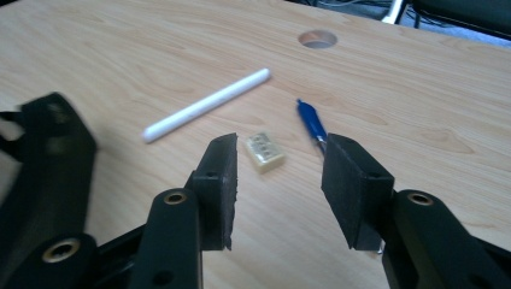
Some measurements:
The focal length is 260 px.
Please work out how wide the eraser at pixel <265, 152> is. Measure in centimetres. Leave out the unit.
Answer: 2.4
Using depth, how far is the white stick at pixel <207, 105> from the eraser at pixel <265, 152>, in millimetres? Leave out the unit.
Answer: 84
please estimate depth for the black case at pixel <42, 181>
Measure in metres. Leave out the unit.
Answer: 0.141
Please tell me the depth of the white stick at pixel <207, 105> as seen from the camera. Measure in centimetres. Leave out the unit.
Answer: 25.4
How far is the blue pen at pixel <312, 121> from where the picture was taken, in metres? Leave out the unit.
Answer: 0.229
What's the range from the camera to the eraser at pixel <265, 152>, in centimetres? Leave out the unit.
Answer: 20.7
